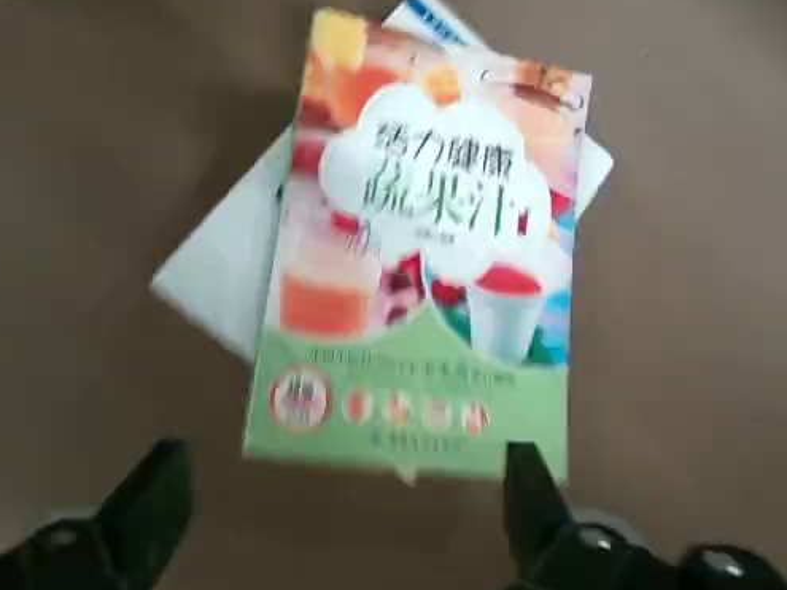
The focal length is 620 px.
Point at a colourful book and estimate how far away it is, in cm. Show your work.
Pixel: (415, 344)
Endpoints: (404, 468), (441, 45)
Apparent span = sqrt((441 - 404)^2 + (468 - 45)^2) = 425 px
Physical span ≈ 24.7 cm
Distance = focal length * physical span / apparent span = 620 * 24.7 / 425 = 36.0 cm
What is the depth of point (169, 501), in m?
0.131
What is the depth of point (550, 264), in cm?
37.2
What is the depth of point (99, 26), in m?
0.365
